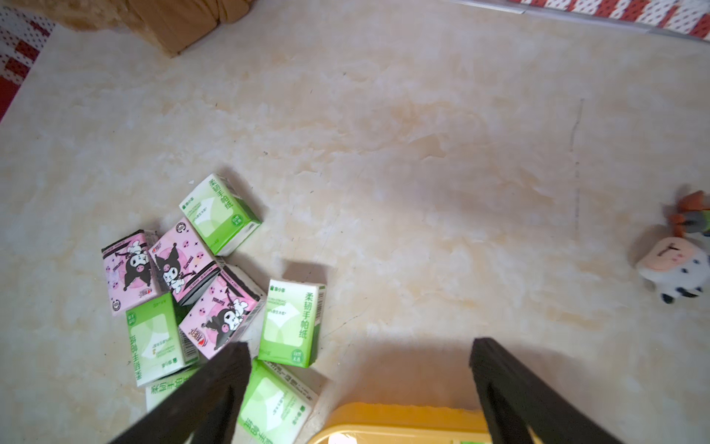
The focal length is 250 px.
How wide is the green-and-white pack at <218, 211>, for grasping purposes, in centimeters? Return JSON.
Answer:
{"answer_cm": 8.0}
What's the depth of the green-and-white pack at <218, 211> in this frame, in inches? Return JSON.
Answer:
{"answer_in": 11.0}
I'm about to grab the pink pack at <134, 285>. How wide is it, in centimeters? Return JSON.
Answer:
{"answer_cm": 5.4}
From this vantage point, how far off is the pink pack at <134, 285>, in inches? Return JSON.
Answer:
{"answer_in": 10.7}
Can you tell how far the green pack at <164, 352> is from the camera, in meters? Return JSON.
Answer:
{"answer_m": 0.253}
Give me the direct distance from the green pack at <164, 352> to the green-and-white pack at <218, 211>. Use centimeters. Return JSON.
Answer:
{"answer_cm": 14.3}
